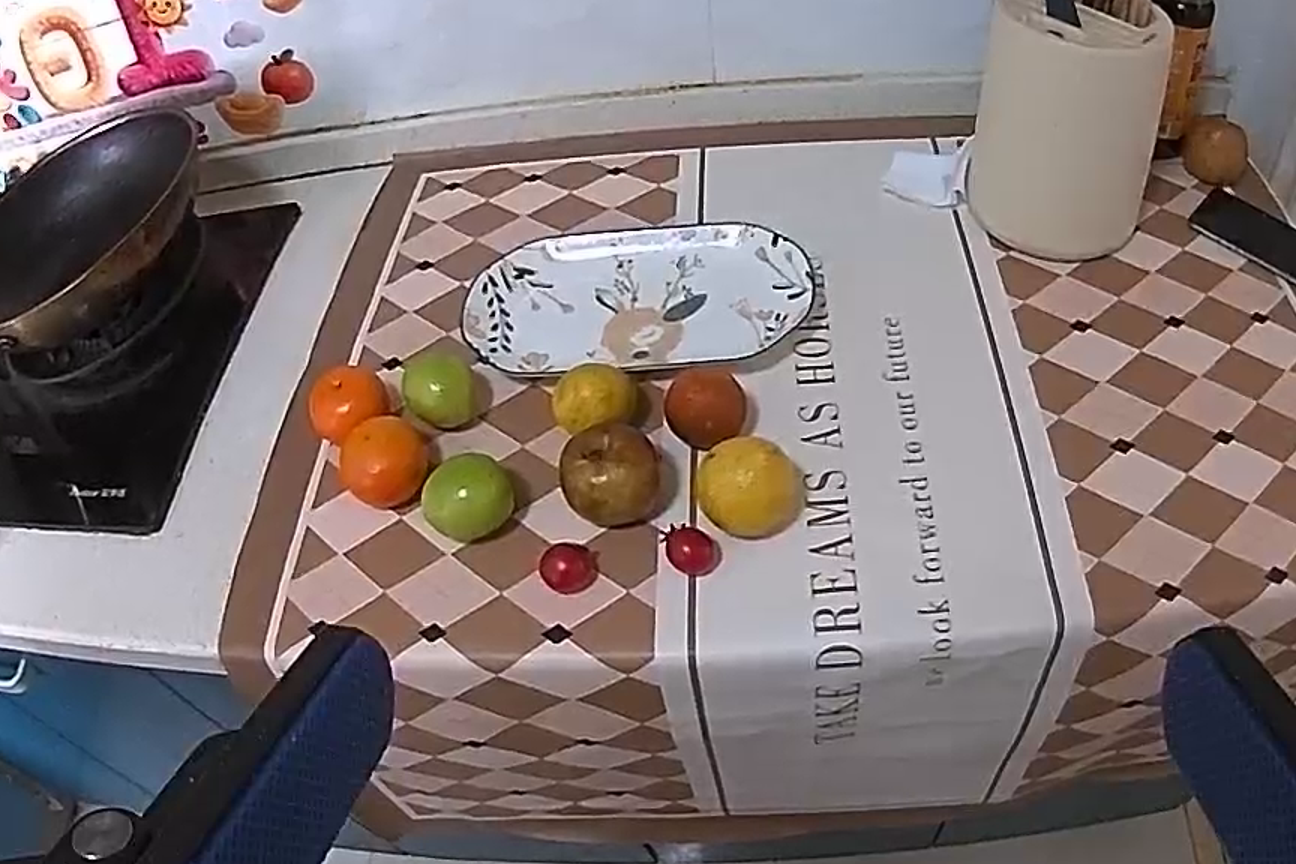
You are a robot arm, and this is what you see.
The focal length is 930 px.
Question: Compared with the cream utensil holder at pixel column 1067, row 128, is the reddish fruit at pixel column 704, row 405 further right or left in the photo?
Answer: left

Question: Right or left? Which way must the phone at pixel column 1271, row 242 be moved for it to appear horizontally centred in the photo?
Answer: left

Question: If the cream utensil holder at pixel column 1067, row 128 stays put, which way does the brown pear at pixel column 609, row 473 go to reach it, right or left?
Answer: right

Question: With the reddish fruit at pixel column 704, row 405 as the fixed target, is the phone at pixel column 1271, row 242 moved down or up in the image?
Answer: down

Question: With respect to the reddish fruit at pixel column 704, row 405, what is the relative position of the empty oval floral plate at pixel column 639, row 294 along the camera's left/right, up/down and forward/back axes? Roughly is fine.
Answer: 6 centimeters to the left, then 8 centimeters up, then 12 centimeters forward

Question: With an aperture of 17 centimeters, is the gripper wide enough for the brown pear at pixel column 609, row 473?
Answer: yes

